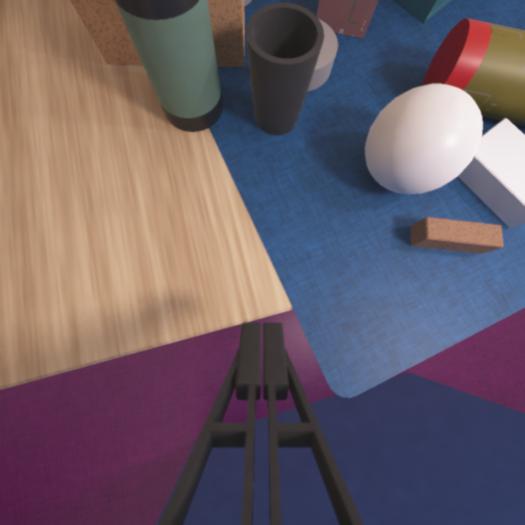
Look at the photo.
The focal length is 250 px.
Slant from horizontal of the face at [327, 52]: 0°
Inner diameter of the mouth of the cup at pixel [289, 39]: 0.039 metres
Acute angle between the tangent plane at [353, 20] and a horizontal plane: 90°
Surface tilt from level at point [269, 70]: 86°
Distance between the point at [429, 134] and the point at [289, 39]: 0.113 metres
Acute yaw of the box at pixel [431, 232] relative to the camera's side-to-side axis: 6°
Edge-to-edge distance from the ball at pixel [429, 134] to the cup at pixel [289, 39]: 0.051 metres
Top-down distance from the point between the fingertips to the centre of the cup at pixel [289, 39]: 0.172 metres
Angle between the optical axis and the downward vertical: 12°
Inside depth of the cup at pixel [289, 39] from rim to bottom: 0.056 metres
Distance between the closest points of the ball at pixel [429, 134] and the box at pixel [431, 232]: 0.017 metres
